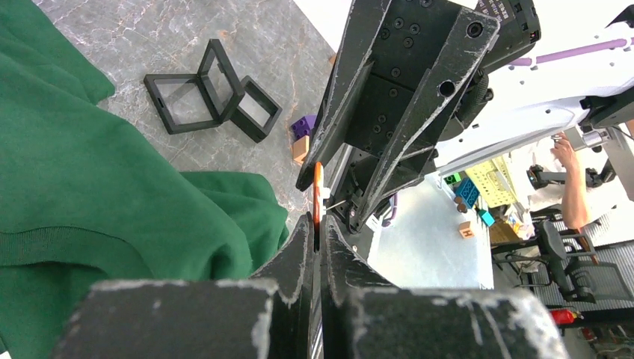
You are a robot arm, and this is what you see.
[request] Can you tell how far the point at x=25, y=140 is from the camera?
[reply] around 23.9 centimetres
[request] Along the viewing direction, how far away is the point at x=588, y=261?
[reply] around 327.4 centimetres
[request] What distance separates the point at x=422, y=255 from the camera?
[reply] around 64.7 centimetres
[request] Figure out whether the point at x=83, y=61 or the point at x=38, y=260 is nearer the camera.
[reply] the point at x=38, y=260
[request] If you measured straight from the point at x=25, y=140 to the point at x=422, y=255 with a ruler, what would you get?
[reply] around 61.5 centimetres
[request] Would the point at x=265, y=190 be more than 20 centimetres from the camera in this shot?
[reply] yep
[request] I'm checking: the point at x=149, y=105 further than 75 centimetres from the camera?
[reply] nope
